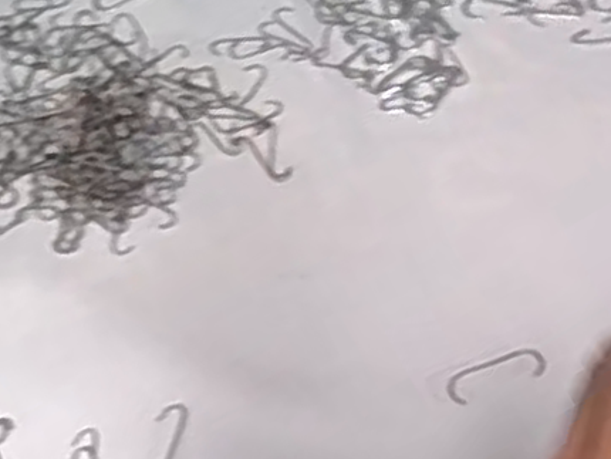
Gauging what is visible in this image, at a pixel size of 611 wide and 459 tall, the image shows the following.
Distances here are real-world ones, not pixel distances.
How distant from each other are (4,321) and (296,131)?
0.182 meters

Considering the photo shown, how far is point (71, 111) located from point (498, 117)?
0.797 feet

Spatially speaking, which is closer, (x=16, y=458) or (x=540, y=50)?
(x=16, y=458)

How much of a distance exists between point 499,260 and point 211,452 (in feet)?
0.569

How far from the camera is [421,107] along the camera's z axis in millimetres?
548

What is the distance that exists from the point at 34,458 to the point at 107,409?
1.51 inches

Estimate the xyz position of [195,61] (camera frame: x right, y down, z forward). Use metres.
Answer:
(-0.065, -0.099, 0.571)

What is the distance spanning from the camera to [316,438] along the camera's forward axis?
47.3 centimetres

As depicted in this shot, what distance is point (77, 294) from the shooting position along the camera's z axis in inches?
20.15

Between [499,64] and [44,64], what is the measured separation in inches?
10.55

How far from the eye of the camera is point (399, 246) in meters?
0.508

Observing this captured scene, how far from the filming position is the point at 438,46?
0.562m

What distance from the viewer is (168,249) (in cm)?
52.0

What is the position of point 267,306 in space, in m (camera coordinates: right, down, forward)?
(-0.019, 0.039, 0.502)

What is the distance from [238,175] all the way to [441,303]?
13.3cm

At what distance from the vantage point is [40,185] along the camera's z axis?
537 millimetres

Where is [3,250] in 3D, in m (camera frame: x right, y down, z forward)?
(-0.159, 0.010, 0.526)

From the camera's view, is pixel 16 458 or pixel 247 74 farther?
pixel 247 74

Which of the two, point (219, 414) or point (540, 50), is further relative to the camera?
point (540, 50)

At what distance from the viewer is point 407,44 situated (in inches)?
22.26

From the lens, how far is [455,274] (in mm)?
501
